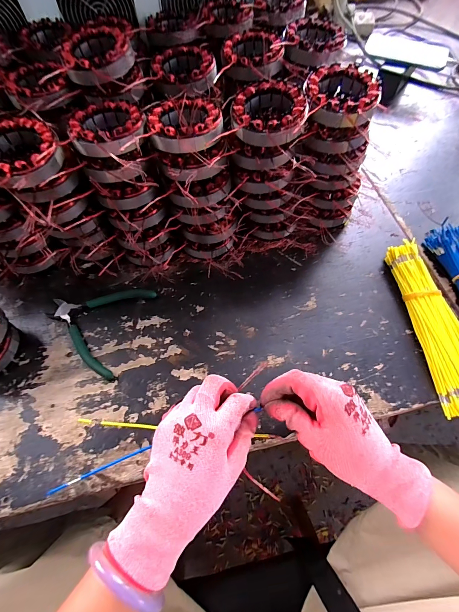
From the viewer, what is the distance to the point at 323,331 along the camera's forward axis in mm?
402

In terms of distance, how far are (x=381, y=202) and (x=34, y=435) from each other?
2.009 ft

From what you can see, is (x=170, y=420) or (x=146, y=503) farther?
(x=170, y=420)

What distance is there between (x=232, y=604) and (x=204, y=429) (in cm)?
35.2

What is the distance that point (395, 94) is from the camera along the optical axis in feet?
2.210

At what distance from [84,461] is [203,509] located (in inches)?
6.76

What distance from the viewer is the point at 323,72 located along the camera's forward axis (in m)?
0.357

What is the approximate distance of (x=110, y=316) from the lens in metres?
0.422

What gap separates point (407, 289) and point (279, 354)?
0.203 metres

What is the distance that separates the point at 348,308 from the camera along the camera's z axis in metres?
0.419

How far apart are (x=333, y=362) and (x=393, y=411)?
0.085m

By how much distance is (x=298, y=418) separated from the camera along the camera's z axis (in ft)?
0.899

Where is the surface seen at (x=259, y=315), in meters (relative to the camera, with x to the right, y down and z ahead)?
(0.043, 0.013, 0.418)

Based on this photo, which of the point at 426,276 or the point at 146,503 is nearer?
the point at 146,503

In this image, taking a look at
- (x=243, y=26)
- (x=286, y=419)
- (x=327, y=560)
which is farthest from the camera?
(x=243, y=26)

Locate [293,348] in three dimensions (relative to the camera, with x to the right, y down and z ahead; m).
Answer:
(0.086, 0.057, 0.391)

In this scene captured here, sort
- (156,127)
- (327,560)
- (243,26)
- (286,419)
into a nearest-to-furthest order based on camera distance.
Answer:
(286,419) → (156,127) → (327,560) → (243,26)

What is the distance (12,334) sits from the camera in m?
0.388

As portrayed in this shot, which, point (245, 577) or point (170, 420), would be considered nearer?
point (170, 420)

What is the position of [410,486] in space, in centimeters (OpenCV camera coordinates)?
(14.3, 14.3, 23.2)

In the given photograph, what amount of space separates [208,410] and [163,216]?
282 millimetres

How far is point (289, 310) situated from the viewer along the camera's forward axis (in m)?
0.420

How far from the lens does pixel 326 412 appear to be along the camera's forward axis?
9.96 inches
